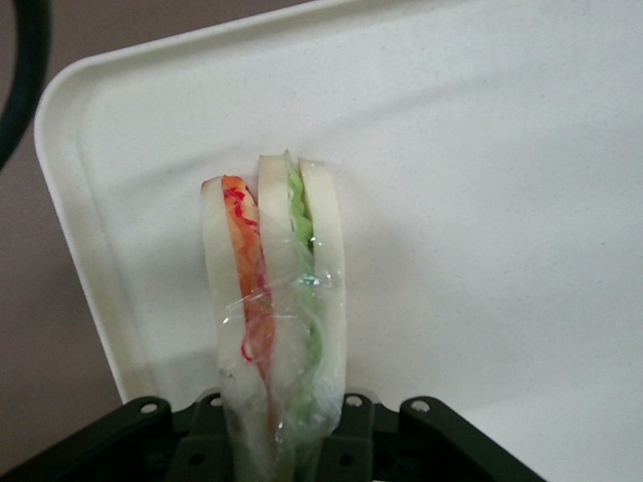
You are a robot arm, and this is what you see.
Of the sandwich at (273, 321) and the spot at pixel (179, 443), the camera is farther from the sandwich at (273, 321).
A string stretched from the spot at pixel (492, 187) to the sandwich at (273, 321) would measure 115mm.
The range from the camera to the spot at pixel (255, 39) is 162mm.
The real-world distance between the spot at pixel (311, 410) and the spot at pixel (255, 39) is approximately 145mm.
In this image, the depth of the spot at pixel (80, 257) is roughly 171mm.
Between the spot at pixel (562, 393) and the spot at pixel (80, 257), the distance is 233mm.
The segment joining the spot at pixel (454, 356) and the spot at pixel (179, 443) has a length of 134mm.
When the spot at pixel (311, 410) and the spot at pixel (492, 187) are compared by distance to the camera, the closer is the spot at pixel (311, 410).
